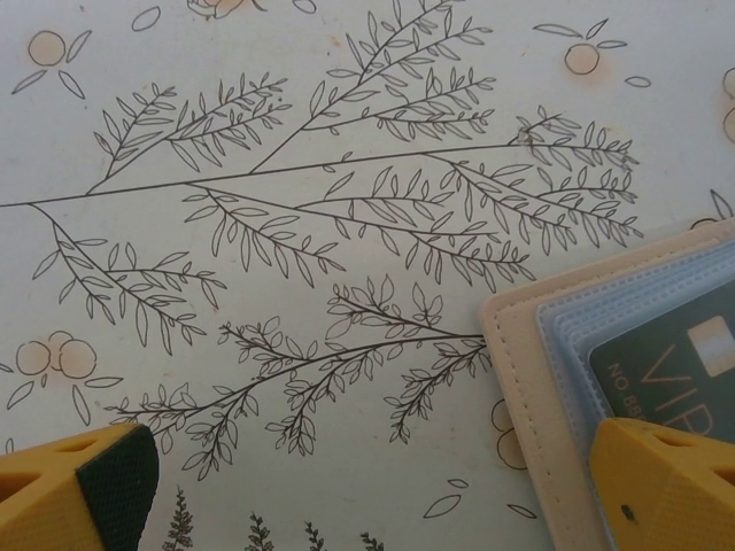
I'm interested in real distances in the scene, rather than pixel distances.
[request] Can you measure pixel (x=385, y=61) to pixel (x=682, y=440)?
[reply] 10.1 cm
[request] What's the range from the camera to pixel (x=195, y=249)?
[reply] 10.8 cm
[request] What is the true 3D distance from pixel (x=195, y=249) to pixel (x=394, y=263)?
[reply] 4.8 cm
